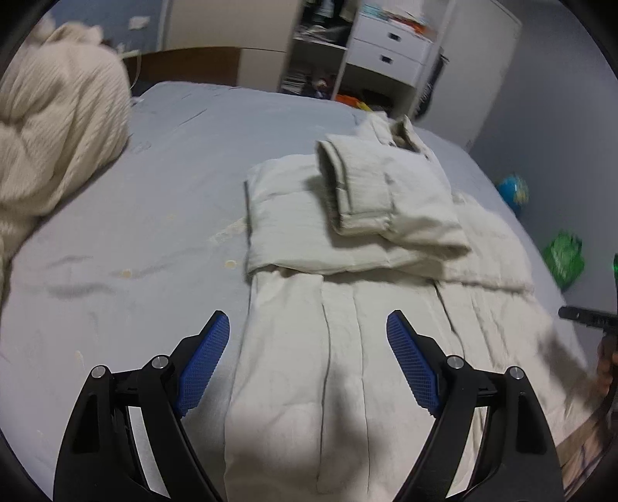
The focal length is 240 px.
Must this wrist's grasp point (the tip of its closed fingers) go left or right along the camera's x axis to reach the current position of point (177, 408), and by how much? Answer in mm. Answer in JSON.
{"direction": "left", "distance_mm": 41}

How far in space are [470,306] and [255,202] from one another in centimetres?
31.9

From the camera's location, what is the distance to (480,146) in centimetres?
177.9

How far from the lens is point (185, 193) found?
0.328 metres

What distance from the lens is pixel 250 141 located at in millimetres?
482

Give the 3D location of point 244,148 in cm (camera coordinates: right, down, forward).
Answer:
(-13.7, -22.6, 45.9)

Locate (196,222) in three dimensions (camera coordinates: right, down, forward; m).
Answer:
(-0.150, -0.042, 0.291)

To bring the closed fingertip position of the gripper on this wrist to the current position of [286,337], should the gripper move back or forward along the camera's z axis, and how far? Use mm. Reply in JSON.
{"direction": "forward", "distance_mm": 40}

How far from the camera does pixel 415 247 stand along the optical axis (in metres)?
0.237

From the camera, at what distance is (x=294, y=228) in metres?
0.233

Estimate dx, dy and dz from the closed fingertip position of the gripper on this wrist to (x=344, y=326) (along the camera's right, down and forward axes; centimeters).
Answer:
(3.1, 2.8, 6.7)

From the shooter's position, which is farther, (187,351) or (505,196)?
(505,196)

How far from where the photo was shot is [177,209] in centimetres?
30.2

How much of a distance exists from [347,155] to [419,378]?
0.199 meters

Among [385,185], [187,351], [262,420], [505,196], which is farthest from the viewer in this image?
[505,196]

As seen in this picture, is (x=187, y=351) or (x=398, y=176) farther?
(x=398, y=176)

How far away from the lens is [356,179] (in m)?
0.208

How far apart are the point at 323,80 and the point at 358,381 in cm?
192.1

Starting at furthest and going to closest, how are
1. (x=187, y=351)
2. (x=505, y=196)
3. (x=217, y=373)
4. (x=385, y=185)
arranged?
1. (x=505, y=196)
2. (x=385, y=185)
3. (x=217, y=373)
4. (x=187, y=351)

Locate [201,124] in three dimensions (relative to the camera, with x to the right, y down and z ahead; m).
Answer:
(-0.290, -0.347, 0.522)

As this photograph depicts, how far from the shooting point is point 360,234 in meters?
0.231

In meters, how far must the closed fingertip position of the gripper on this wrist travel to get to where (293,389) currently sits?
0.062

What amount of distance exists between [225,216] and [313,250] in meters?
0.153

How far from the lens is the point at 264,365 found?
15.2cm

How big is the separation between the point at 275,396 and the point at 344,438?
0.058 meters

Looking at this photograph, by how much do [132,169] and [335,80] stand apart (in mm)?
1638

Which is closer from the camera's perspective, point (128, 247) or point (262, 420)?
point (262, 420)
